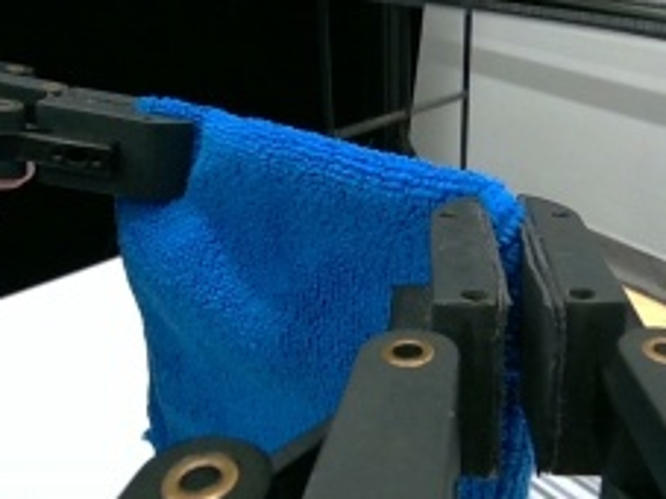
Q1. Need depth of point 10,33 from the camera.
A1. 126 cm

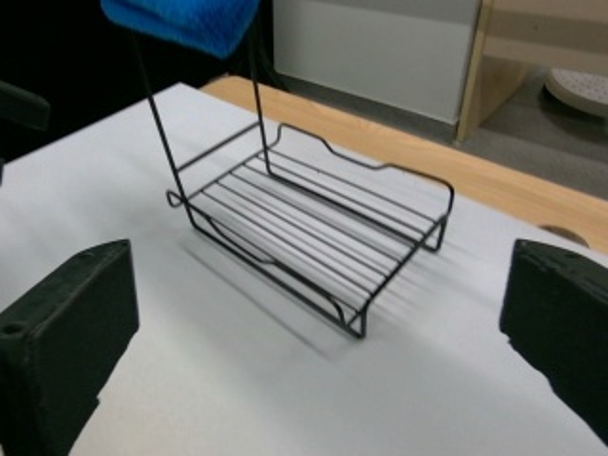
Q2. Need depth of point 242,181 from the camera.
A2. 44 cm

